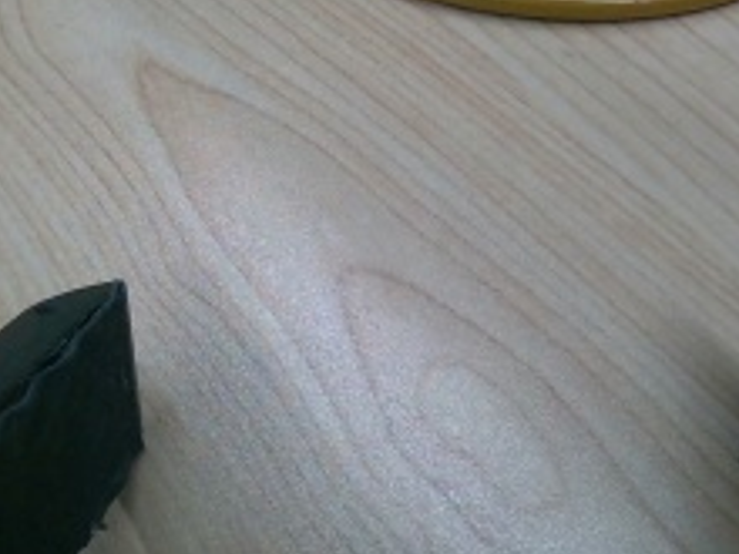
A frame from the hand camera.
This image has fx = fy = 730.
the spot at pixel (660, 55) depth - 13.3 cm
farther item, the spot at pixel (320, 468) vs the spot at pixel (512, 132) - the spot at pixel (512, 132)
relative depth the spot at pixel (149, 119) wrt the spot at pixel (485, 418) - 2.5 cm
the spot at pixel (290, 337) depth value - 10.8 cm
